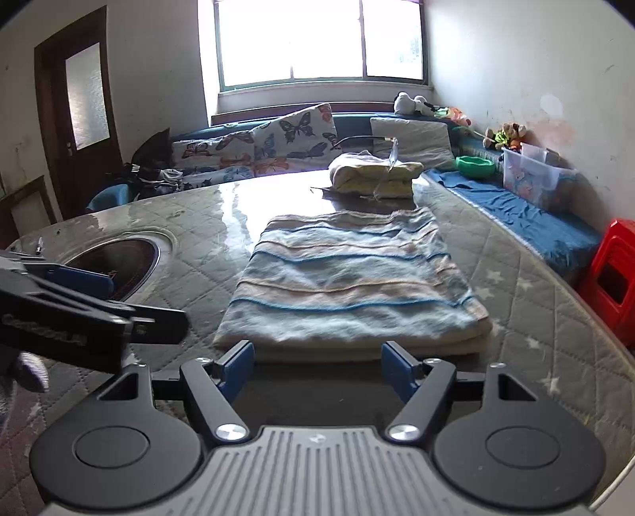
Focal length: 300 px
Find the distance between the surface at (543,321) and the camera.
214 mm.
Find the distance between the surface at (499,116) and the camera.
1654 mm.
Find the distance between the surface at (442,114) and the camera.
2016 mm.
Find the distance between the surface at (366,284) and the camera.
231 mm.
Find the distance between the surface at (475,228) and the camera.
378 mm.
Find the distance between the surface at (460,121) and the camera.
1972 mm.
